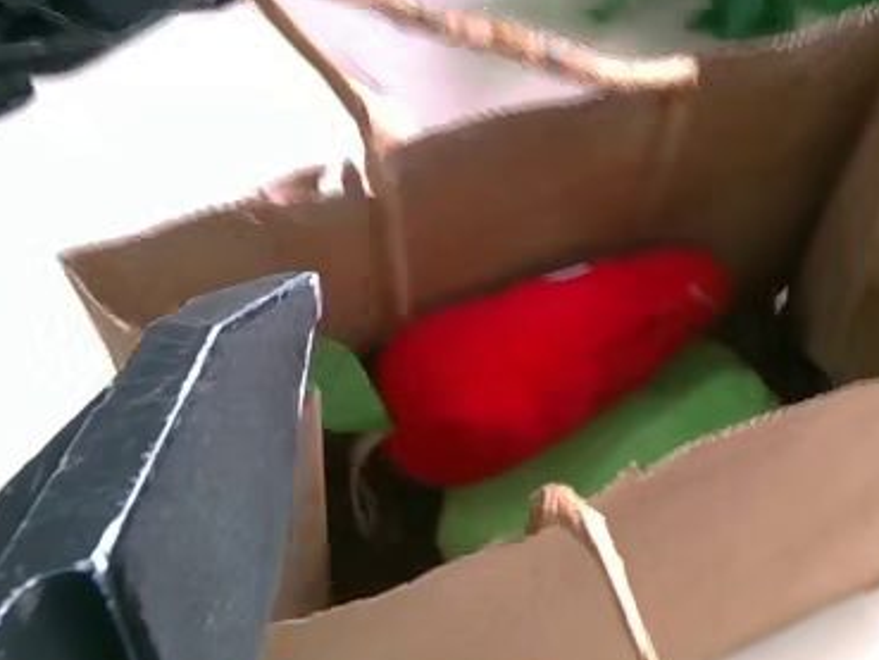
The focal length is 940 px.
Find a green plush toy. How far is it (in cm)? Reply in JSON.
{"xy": [706, 391], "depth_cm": 27.5}
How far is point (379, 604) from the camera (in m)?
0.16
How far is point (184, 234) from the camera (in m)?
0.19
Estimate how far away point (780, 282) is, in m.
0.31
